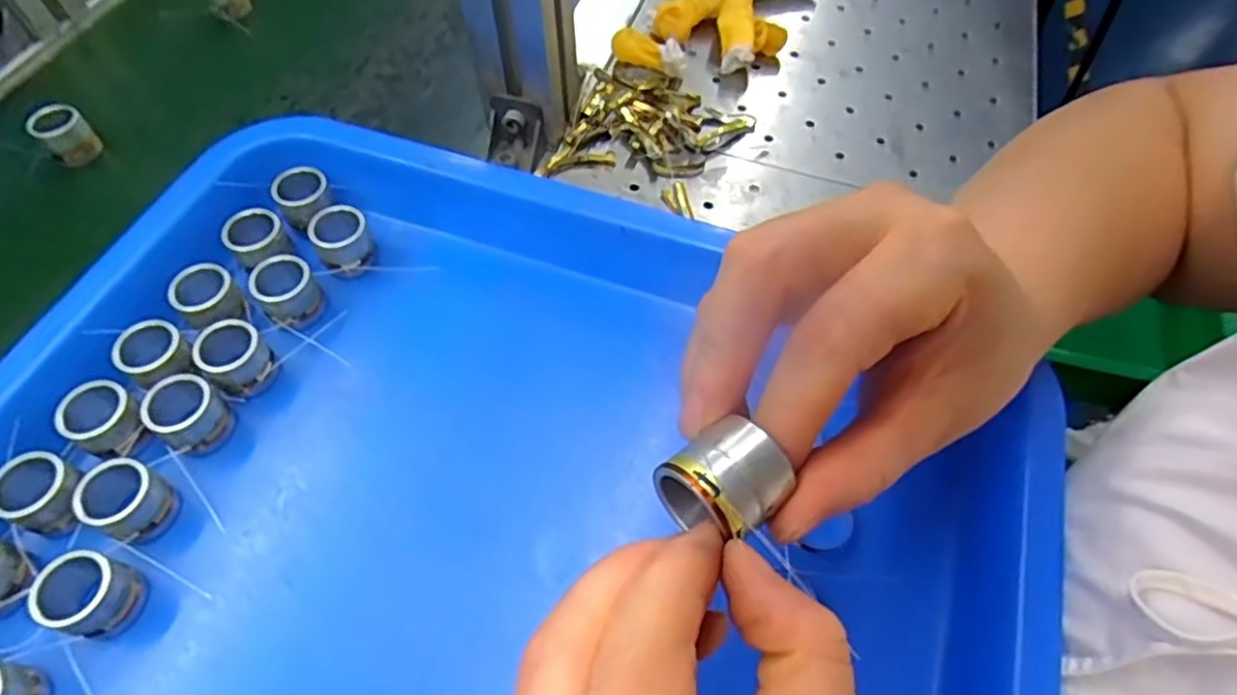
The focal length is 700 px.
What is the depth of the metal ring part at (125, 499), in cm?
25.7
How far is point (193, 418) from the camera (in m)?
0.265
